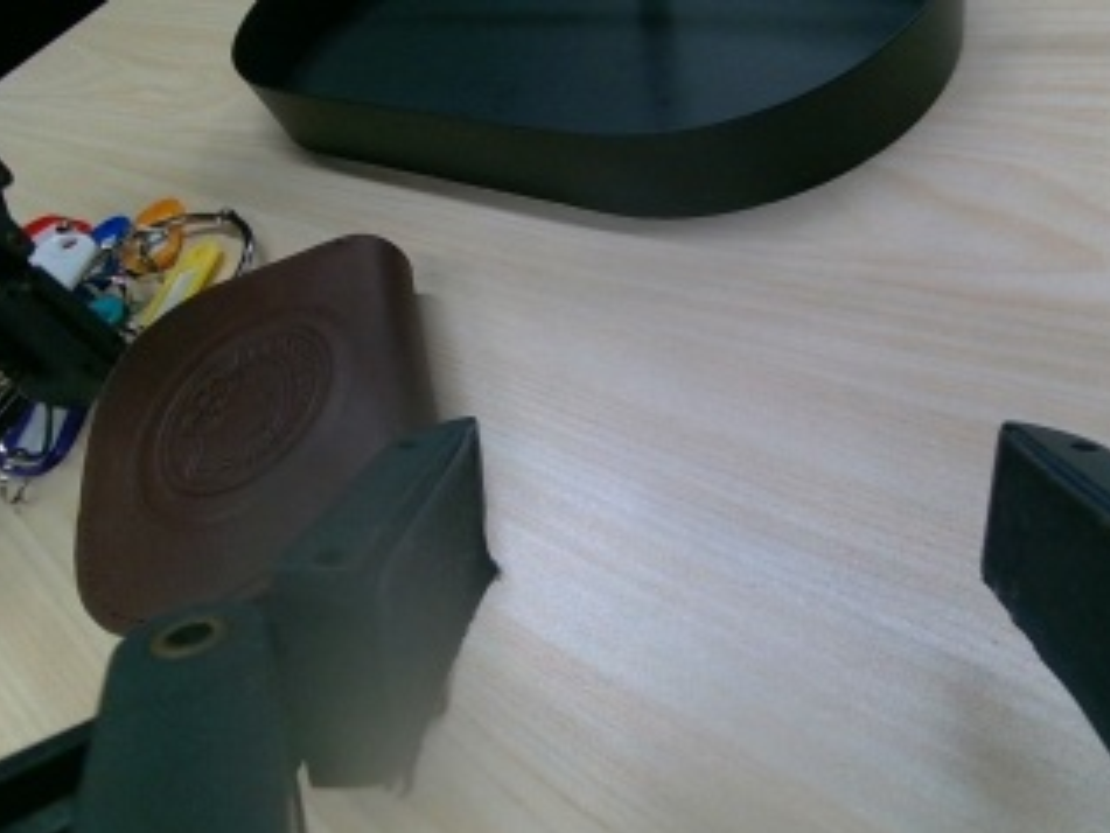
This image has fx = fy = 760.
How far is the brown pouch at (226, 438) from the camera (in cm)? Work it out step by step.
True size ≈ 10.8 cm
Opposite edges: (78, 584), (405, 263)
Size in pixels = sqrt((405 - 78)^2 + (584 - 263)^2) = 458 px
Distance from the camera = focal length * true size / size in pixels = 760 * 10.8 / 458 = 17.9 cm
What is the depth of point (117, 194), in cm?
32.9
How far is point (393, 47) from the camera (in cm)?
33.0
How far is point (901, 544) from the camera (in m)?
0.148
